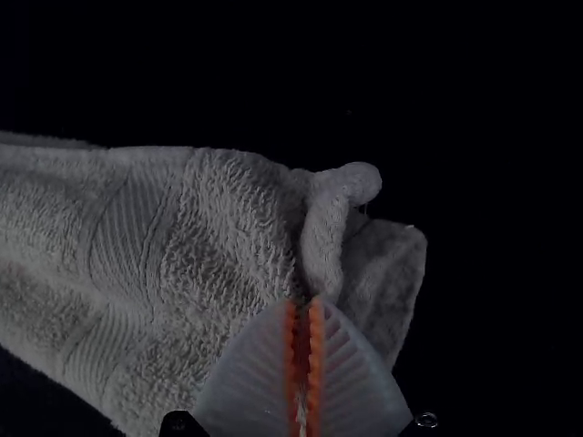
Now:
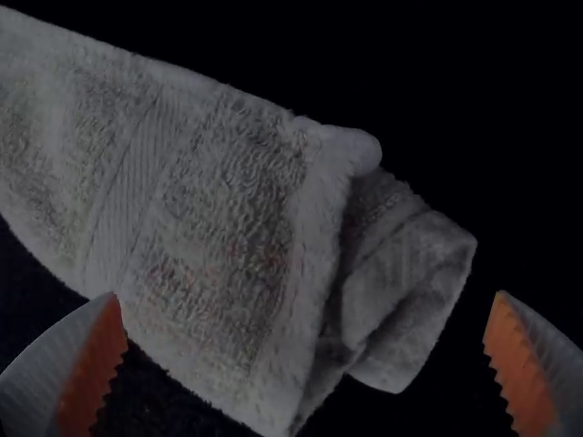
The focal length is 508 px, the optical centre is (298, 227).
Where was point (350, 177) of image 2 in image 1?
moved
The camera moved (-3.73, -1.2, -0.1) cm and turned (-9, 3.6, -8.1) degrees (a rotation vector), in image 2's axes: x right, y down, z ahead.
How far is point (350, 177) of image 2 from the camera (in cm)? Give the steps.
Same point in image 1: it moved, so can't triangulate
Depth ~ 12.4 cm
